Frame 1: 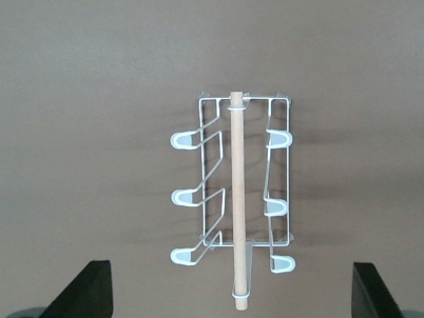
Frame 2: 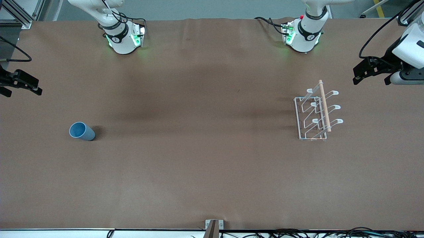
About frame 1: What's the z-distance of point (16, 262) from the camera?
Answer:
It's roughly 70.5 cm from the lens.
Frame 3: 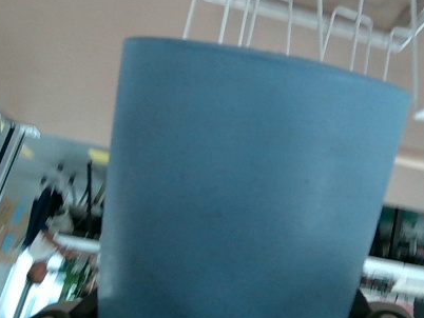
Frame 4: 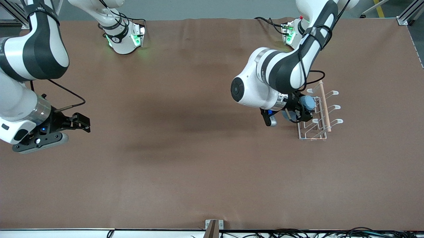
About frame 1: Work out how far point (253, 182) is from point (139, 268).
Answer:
It's about 23.1 cm.
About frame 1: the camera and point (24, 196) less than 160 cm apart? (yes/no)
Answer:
yes
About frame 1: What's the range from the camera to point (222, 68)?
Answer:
I'd say 60.2 cm.
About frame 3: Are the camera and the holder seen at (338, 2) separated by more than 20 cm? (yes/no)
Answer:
yes
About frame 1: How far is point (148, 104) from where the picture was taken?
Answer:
Estimated at 62.7 cm.
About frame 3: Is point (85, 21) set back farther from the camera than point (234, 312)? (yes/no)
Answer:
yes
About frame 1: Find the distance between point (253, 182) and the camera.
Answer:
It's 62.9 cm away.
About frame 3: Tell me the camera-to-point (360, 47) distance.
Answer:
Roughly 46.2 cm from the viewpoint.
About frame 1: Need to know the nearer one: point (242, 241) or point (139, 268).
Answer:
Point (242, 241), it seems.
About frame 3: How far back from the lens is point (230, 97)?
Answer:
Estimated at 7.9 cm.
